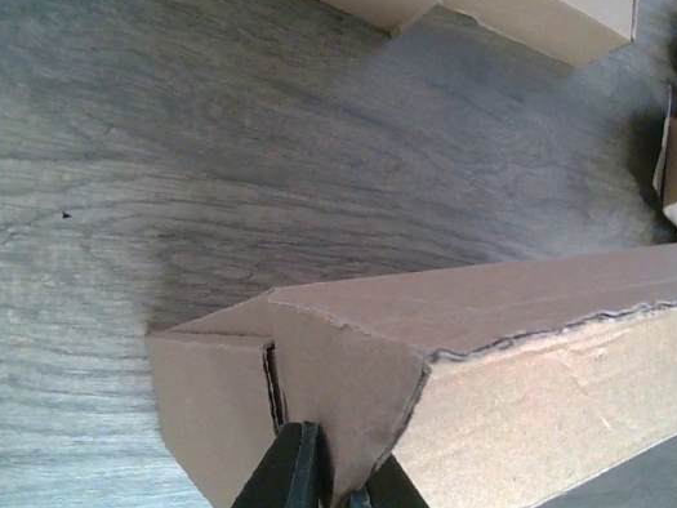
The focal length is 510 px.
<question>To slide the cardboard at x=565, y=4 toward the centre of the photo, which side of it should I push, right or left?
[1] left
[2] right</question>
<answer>[2]</answer>
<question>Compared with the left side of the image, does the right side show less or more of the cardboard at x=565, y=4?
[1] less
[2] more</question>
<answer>[2]</answer>
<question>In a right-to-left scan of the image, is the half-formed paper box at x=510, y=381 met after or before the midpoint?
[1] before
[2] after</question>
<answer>[1]</answer>
